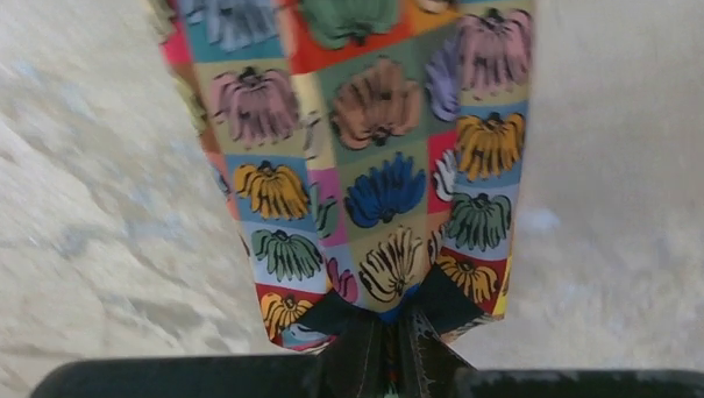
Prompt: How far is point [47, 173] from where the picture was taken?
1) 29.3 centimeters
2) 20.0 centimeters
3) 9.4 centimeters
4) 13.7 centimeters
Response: 4

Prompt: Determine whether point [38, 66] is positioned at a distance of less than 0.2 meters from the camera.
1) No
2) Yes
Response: 2

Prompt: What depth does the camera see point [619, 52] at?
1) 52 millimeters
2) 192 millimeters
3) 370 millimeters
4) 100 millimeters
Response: 4

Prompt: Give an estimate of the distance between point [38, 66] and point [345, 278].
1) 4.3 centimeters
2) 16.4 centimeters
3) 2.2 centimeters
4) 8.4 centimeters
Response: 4

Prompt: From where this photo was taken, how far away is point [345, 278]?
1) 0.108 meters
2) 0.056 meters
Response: 1

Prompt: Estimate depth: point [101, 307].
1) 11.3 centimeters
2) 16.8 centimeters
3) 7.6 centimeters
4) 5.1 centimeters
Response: 2

